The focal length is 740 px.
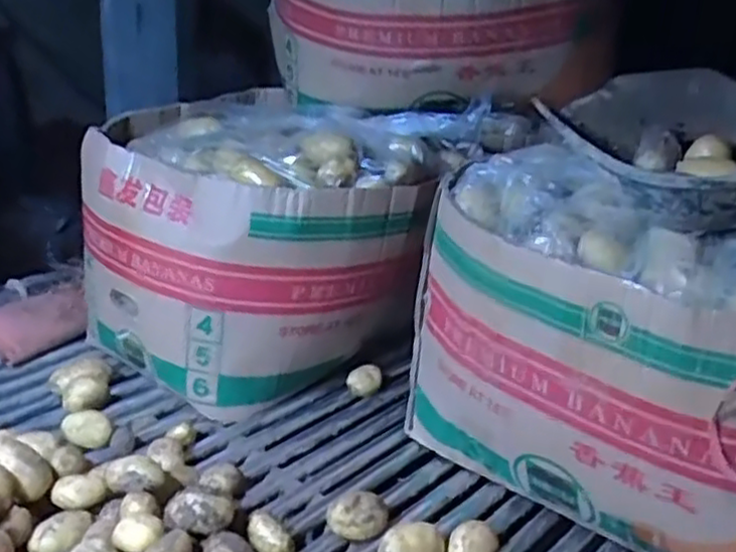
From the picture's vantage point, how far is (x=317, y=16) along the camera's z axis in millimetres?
880

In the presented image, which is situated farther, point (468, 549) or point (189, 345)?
point (189, 345)

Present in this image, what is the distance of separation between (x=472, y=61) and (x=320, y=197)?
0.977 ft

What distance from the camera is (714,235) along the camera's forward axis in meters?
0.513

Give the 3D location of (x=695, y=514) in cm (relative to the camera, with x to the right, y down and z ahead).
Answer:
(23.1, 16.8, 51.8)

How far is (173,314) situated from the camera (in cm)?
76.9

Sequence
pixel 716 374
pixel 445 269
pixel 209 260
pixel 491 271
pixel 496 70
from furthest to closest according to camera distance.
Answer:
pixel 496 70, pixel 209 260, pixel 445 269, pixel 491 271, pixel 716 374

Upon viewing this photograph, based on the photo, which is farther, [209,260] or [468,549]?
[209,260]

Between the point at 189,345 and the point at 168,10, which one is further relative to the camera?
the point at 168,10

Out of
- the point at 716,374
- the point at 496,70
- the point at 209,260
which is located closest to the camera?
the point at 716,374

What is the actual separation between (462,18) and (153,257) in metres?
0.432

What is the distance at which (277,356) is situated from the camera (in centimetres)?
78.4

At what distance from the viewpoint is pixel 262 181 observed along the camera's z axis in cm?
72.2

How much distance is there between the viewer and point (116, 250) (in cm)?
78.4

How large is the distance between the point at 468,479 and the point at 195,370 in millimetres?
299

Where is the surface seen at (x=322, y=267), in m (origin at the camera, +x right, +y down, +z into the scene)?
(-0.045, -0.009, 0.745)

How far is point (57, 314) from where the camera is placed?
924mm

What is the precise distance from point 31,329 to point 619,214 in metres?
0.679

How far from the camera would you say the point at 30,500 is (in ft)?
2.026

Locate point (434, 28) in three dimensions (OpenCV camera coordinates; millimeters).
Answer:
(76, -282, 847)

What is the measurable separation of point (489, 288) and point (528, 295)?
41mm

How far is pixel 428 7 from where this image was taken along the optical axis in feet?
2.705

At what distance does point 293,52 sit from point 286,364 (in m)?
0.412
